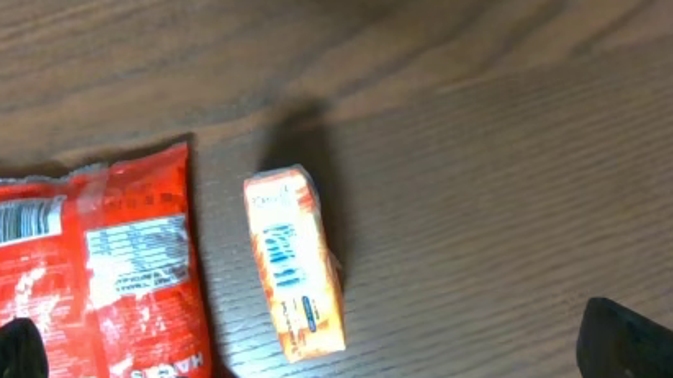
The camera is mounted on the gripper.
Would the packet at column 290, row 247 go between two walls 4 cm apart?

Yes.

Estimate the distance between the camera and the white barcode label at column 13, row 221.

23.5 cm.

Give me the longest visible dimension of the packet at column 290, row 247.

7.6 cm.

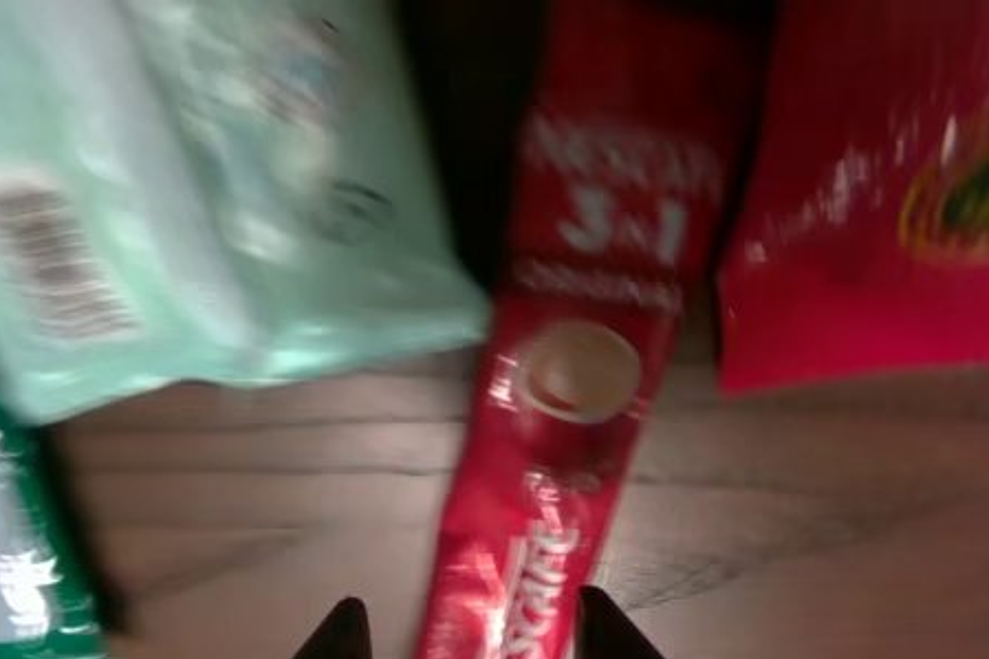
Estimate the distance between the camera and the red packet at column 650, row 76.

9.3 cm.

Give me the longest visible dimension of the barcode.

2.5 cm.

